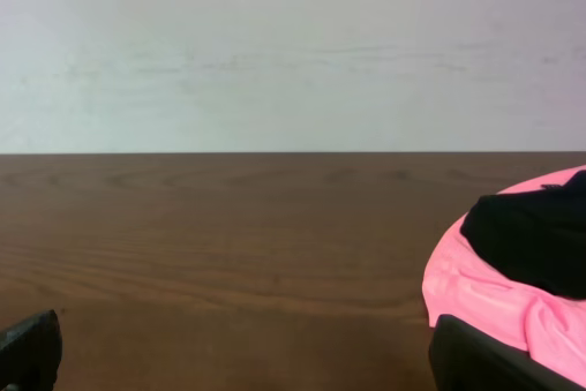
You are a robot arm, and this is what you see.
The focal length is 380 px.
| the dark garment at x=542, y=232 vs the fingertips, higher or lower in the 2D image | higher |
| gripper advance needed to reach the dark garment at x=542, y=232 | 246 millimeters |
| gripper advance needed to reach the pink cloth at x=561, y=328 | 150 millimeters |
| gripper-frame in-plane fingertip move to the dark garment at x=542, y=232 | right: 285 millimeters / down: 101 millimeters |
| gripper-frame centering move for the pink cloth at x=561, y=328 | right: 241 millimeters / down: 132 millimeters |
